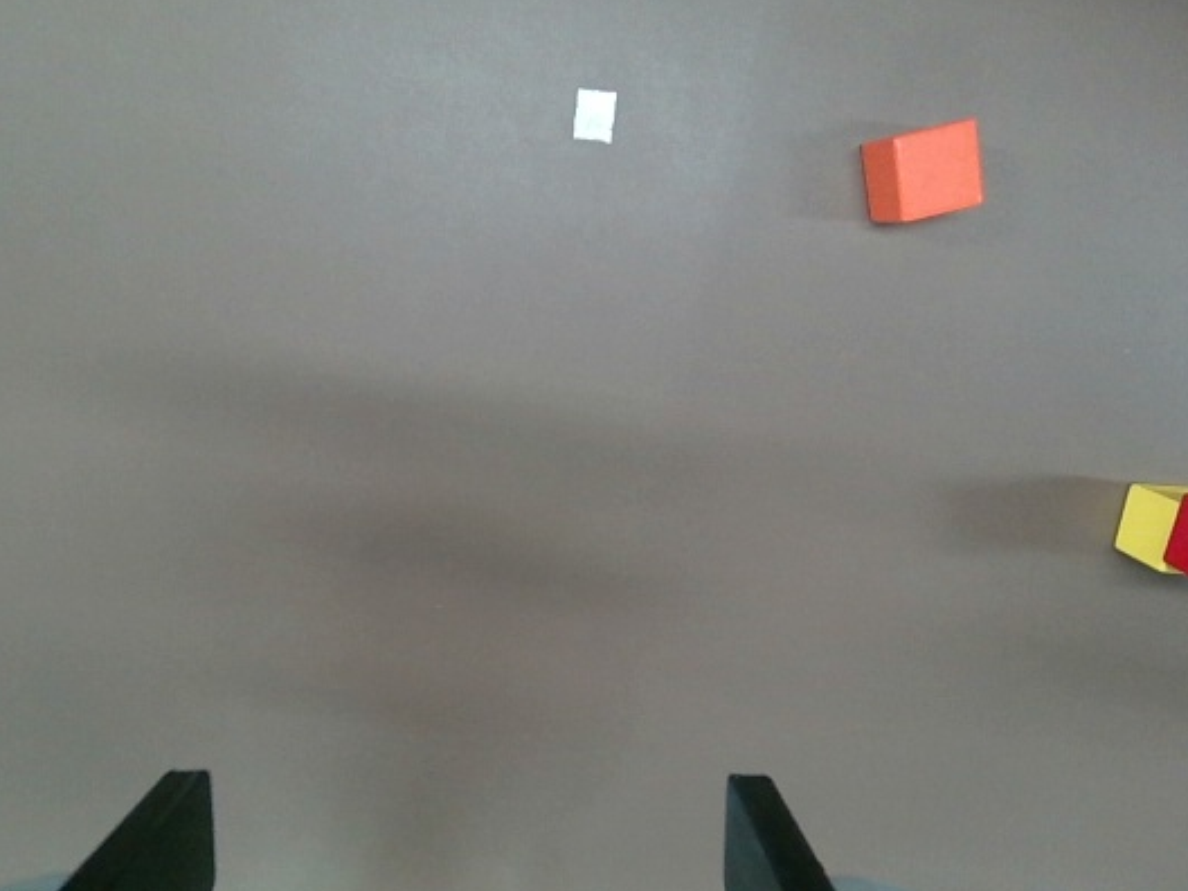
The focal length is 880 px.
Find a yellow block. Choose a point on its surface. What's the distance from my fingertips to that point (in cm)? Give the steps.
Where the fingertips would meet: at (472, 794), depth ~ 16.4 cm
Yellow block: at (1153, 505), depth ~ 58.9 cm
Ahead = object depth - fingertip depth = 58.9 - 16.4 = 42.5 cm
Right of the fingertips ~ 43.7 cm
Down from the fingertips ~ -3.4 cm
Distance = sqrt(ahead**2 + right**2 + down**2) = sqrt(42.5**2 + 43.7**2 + (-3.4)**2) = 61.1 cm
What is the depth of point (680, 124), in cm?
53.6
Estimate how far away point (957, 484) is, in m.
0.61
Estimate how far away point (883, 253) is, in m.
0.56
